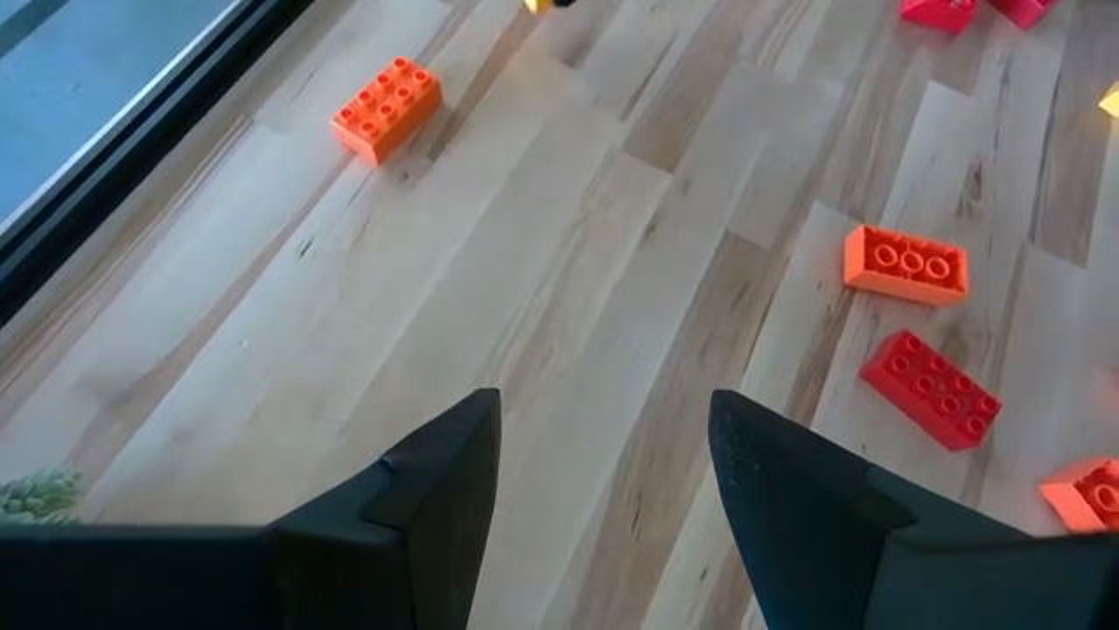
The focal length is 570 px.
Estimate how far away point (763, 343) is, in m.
0.33
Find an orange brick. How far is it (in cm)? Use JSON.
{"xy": [1081, 489], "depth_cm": 28.9}
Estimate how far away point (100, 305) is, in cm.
30.4
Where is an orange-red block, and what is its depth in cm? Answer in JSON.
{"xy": [911, 268], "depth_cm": 33.0}
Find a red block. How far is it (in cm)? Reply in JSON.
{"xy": [931, 391], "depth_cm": 30.2}
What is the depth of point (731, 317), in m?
0.33
